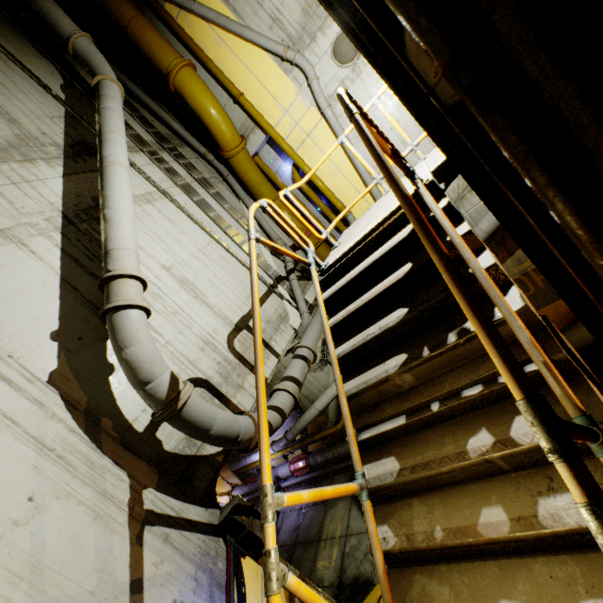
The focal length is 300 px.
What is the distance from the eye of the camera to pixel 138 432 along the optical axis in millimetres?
4559

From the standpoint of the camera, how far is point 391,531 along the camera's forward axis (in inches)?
99.3

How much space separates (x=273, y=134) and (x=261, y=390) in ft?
29.2

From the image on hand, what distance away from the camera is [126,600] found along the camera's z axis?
2.88m

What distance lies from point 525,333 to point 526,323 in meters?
0.35

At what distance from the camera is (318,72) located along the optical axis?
8430mm

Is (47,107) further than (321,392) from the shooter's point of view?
No

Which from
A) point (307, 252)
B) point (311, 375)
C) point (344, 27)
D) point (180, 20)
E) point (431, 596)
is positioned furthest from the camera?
point (311, 375)

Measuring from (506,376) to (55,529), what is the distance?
4065 millimetres

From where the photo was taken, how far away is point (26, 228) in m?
5.12

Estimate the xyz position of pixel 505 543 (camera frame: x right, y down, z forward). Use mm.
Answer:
(1320, 1564, 1951)

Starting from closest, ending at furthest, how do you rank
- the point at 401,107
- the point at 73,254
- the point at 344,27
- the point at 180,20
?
1. the point at 344,27
2. the point at 73,254
3. the point at 401,107
4. the point at 180,20

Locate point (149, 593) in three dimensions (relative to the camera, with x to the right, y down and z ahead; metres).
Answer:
(-1.56, 2.98, 3.09)

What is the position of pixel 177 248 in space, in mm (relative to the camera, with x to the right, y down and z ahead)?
(-2958, -1271, 7199)

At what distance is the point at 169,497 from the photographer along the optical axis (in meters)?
4.23

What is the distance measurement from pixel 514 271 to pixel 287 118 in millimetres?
8475

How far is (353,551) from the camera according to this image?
10562mm

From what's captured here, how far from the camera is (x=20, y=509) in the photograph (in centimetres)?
280

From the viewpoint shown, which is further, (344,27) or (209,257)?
(209,257)

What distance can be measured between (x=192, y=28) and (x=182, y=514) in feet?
39.3

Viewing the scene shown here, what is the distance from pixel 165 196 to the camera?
7.93 metres

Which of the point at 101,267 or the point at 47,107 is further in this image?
the point at 47,107

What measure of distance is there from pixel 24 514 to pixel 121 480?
3.69 feet
